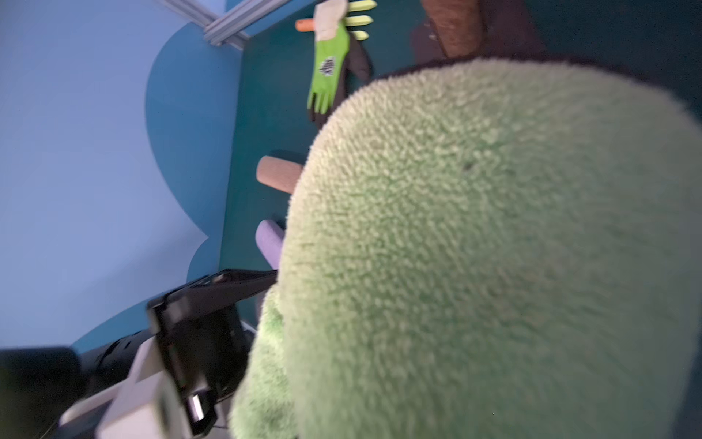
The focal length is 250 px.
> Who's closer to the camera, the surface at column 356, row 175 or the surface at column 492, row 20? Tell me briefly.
Looks like the surface at column 356, row 175.
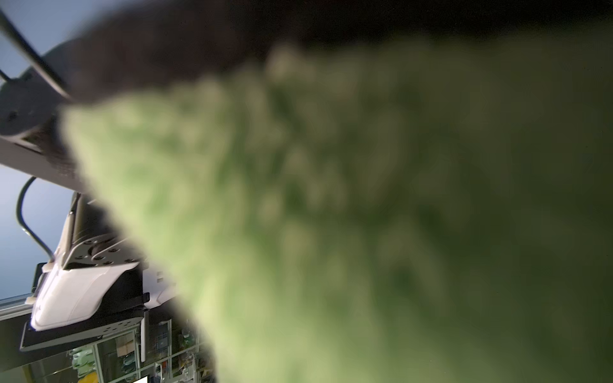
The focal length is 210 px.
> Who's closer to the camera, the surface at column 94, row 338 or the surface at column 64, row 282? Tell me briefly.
Looks like the surface at column 64, row 282.
